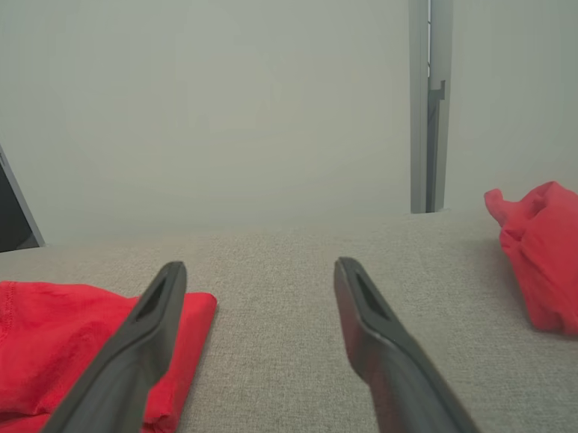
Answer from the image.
the garment at column 54, row 343 depth value:
0.258 metres.
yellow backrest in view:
No.
camera-to-point at column 546, row 250 distance:
0.288 metres.
